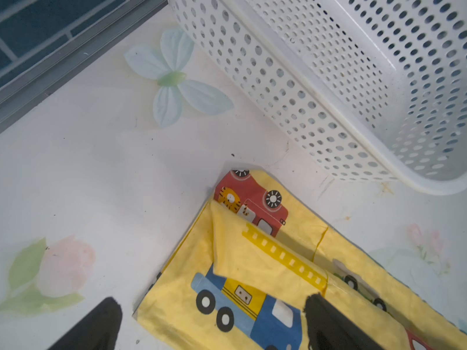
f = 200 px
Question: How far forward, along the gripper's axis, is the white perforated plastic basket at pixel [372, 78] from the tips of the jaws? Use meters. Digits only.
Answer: 0.246

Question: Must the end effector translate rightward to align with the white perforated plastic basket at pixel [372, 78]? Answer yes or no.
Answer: yes

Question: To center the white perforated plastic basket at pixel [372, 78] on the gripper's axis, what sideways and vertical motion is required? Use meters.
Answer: right by 0.225; up by 0.089

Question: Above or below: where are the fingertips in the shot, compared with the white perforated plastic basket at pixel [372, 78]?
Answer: below

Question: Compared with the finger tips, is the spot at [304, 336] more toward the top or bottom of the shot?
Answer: bottom

